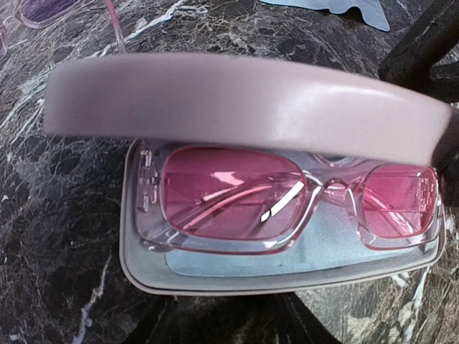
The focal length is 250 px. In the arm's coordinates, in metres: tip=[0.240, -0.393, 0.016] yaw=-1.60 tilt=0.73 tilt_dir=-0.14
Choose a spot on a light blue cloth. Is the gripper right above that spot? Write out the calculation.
Light blue cloth: at (374, 16)
Going straight down, the gripper lands at: (228, 300)
Error right in the image ≈ 0.135 m
Error up in the image ≈ 0.201 m
Image right, in the arm's axes = (cos(yaw), sin(yaw)) = (cos(-1.60), sin(-1.60)) = (-0.029, -1.000)
Image up, in the arm's axes = (-sin(yaw), cos(yaw)) = (1.000, -0.029)
Move = error right * image right + error up * image up = 0.135 * (-0.029, -1.000) + 0.201 * (1.000, -0.029) = (0.197, -0.141) m
New position = tip + move = (0.240, -0.393) + (0.197, -0.141) = (0.437, -0.534) m
Distance to move = sqrt(0.197^2 + (-0.141)^2) = 0.242 m
Lined up (within 0.02 m)? 0.242 >= 0.02, so no
